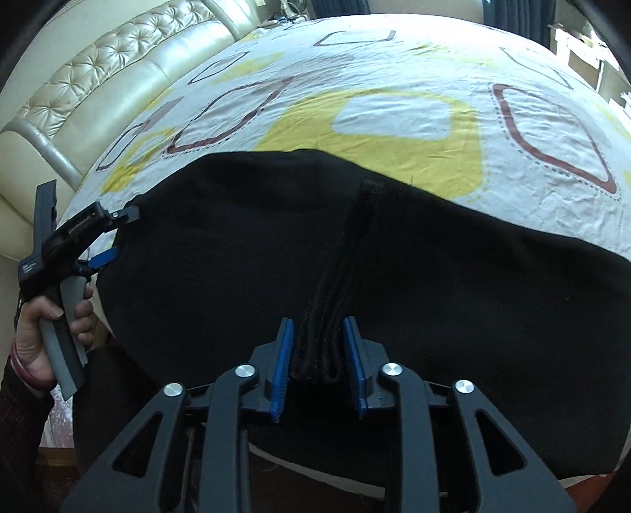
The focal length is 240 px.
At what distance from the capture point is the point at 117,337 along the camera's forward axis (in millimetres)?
173

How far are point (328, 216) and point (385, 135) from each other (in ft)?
0.414

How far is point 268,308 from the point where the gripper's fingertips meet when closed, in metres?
0.037

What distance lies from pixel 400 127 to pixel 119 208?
0.462 m

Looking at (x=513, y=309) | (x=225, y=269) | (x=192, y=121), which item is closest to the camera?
(x=513, y=309)

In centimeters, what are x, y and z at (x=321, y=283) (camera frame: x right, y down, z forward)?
(0.2, 1.1, 14.0)

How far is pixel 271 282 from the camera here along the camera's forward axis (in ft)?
0.505

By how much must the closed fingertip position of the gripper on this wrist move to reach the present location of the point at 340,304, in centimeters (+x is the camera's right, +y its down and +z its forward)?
(1.2, -1.4, 0.5)

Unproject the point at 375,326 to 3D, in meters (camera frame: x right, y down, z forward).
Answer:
(0.033, 0.035, 0.130)

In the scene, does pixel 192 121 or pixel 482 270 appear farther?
pixel 192 121

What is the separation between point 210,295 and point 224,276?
0.017 meters

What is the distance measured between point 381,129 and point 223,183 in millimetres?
169

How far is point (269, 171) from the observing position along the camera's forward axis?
7.55 inches

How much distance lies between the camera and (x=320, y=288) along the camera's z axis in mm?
139

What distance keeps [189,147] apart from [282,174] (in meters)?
0.257

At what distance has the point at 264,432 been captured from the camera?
0.119 m

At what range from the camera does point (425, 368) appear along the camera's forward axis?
0.114 meters

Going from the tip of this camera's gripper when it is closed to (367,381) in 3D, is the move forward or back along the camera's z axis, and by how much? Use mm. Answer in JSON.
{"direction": "back", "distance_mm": 56}

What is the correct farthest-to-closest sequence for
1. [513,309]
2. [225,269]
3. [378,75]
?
[378,75] → [225,269] → [513,309]

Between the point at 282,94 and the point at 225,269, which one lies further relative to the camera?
the point at 282,94

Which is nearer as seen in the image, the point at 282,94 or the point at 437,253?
the point at 437,253

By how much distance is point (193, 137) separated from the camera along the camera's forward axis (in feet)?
1.130

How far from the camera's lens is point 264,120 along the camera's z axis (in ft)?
0.942

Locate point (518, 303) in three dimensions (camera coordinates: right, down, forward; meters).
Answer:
(0.128, 0.025, 0.113)

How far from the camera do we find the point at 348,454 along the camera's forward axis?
0.105 metres

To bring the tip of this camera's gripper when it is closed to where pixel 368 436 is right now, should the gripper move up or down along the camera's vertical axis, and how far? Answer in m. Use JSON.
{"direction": "down", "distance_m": 0.056}

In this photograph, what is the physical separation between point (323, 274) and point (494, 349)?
0.371 ft
